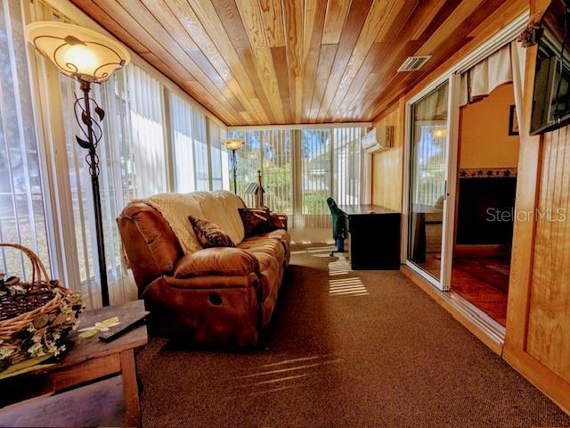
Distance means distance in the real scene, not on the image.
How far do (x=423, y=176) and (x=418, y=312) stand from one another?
4.89 feet

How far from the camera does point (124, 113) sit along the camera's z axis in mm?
2090

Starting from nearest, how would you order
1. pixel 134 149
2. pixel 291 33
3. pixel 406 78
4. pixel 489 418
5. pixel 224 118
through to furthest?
1. pixel 489 418
2. pixel 291 33
3. pixel 134 149
4. pixel 406 78
5. pixel 224 118

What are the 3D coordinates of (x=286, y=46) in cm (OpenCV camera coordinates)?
(1, -131, 205)

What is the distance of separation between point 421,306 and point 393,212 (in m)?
1.33

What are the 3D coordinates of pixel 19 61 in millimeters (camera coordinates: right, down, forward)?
(-1373, -789, 1347)

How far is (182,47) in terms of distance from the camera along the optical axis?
205 cm

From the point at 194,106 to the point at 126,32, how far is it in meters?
1.55

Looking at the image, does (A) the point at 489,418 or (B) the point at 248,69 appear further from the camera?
(B) the point at 248,69

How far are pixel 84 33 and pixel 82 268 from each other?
137cm

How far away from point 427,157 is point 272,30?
78.8 inches

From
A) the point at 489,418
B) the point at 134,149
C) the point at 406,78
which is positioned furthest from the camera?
the point at 406,78

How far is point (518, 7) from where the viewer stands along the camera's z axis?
1528 mm

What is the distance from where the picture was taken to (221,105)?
364 cm

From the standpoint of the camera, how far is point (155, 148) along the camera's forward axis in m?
2.55

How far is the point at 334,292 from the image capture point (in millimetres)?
2727

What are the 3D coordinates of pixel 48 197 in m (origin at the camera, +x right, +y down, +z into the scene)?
(-1.35, -0.09, 1.49)

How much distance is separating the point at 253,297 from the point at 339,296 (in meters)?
1.22

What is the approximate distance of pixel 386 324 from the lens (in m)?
2.06

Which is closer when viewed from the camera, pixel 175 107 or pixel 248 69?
pixel 248 69

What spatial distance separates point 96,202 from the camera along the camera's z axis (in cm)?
144

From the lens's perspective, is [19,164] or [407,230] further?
[407,230]

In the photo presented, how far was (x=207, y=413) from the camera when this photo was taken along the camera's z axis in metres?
1.27
